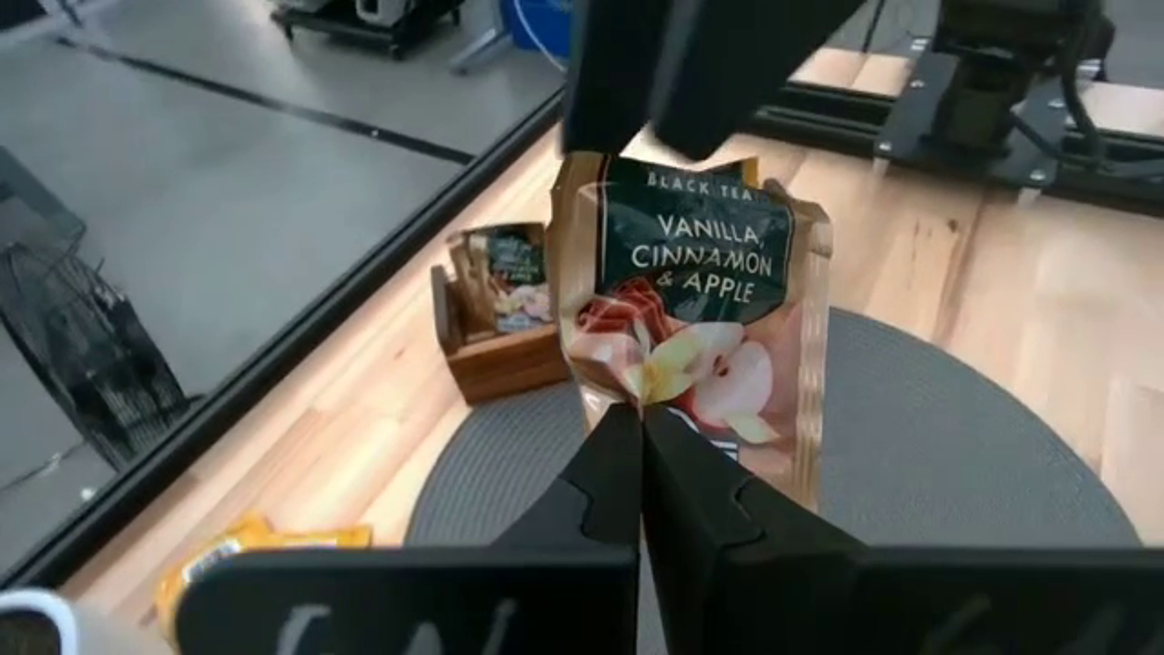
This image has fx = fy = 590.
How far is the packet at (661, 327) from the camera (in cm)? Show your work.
Actual size ~ 5.5 cm
Opposite edges: (559, 321), (824, 338)
Size in the image = sqrt((824 - 559)**2 + (338 - 321)**2) = 266 px
Distance from the camera = focal length * actual size / size in the image = 590 * 5.5 / 266 = 12.2 cm
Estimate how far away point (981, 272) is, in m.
0.411
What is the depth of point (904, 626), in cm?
3.7
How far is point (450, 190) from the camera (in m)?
0.526
